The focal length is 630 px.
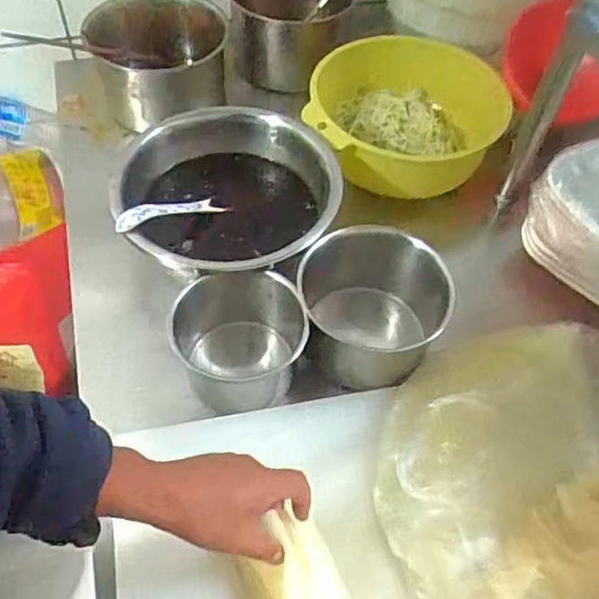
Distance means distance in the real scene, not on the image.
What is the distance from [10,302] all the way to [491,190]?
2.733ft

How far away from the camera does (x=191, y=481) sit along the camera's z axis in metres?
0.487

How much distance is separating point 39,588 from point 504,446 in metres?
1.156

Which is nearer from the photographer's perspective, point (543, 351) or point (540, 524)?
point (540, 524)

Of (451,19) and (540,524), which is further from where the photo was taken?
(451,19)

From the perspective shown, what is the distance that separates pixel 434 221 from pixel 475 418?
355 millimetres

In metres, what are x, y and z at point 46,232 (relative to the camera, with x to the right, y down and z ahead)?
(-0.416, -0.109, 1.032)

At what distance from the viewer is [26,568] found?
133.1 centimetres

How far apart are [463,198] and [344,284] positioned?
0.232m

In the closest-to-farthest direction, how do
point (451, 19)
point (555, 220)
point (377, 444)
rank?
point (377, 444)
point (555, 220)
point (451, 19)

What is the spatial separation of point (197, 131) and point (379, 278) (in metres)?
0.303

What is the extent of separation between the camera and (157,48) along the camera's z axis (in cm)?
99.1

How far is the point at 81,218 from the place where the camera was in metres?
1.043

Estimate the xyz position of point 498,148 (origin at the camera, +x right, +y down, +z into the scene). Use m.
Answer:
(0.257, -0.195, 0.812)

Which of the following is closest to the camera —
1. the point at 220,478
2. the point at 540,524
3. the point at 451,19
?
the point at 220,478

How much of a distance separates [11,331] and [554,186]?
945 mm

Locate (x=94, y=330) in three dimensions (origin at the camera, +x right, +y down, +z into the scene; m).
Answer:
(-0.291, 0.044, 0.891)

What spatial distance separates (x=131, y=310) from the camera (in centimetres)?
86.0

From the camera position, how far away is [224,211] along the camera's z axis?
0.769 metres

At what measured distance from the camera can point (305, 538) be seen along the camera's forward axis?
0.555 m

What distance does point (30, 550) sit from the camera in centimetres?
131.7

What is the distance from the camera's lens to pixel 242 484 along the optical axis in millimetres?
495
